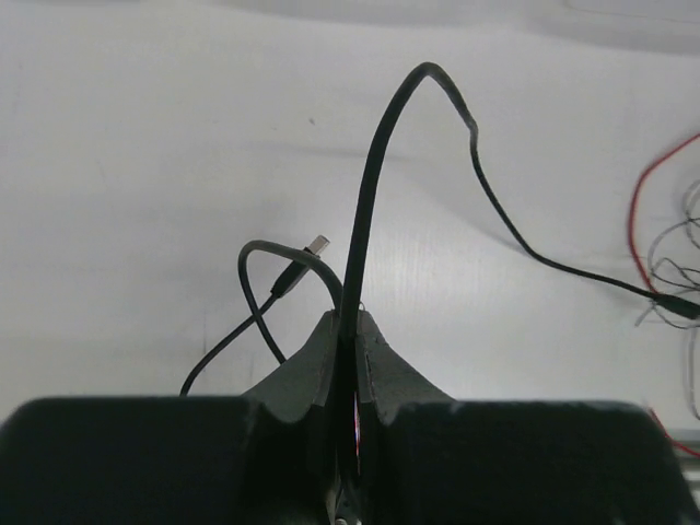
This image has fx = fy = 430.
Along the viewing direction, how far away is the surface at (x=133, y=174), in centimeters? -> about 36.9 cm
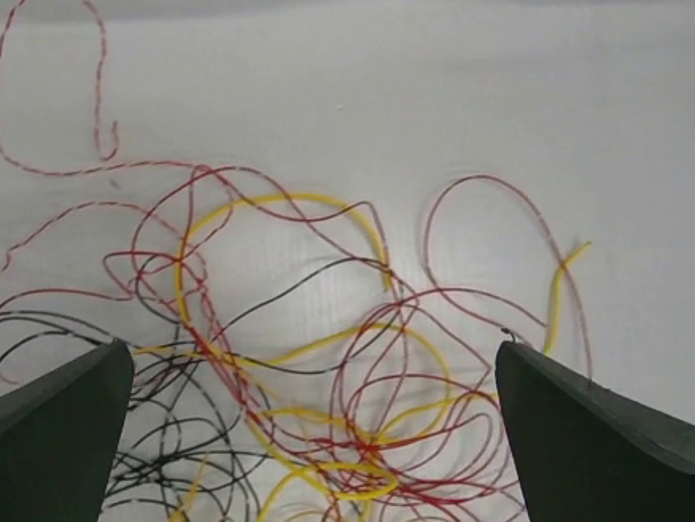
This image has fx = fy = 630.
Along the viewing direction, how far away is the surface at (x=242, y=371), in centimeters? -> about 34.7 cm
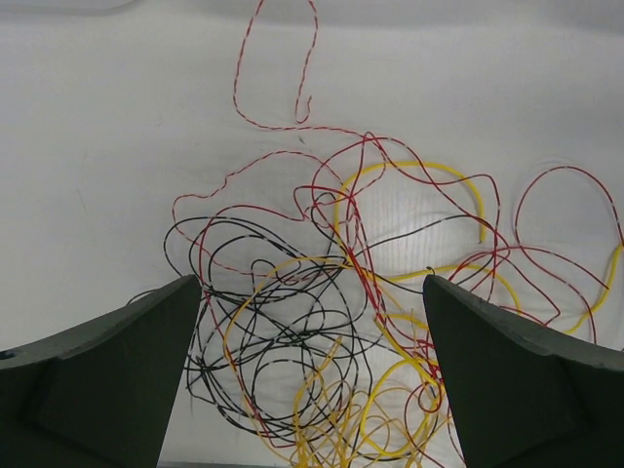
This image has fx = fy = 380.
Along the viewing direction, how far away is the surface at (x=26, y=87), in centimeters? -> about 31.1 cm
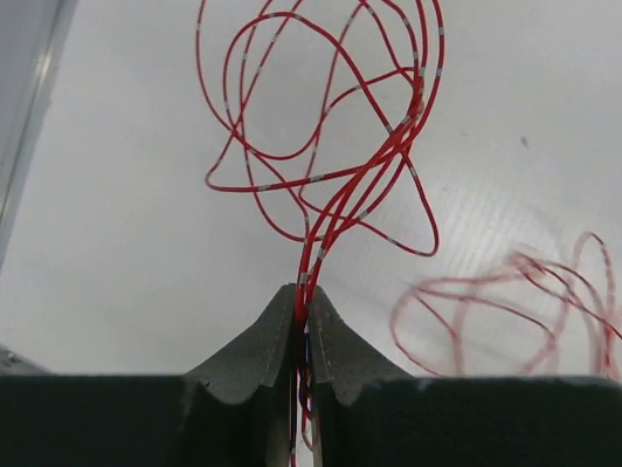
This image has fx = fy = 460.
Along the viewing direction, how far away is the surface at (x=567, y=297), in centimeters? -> about 27.1 cm
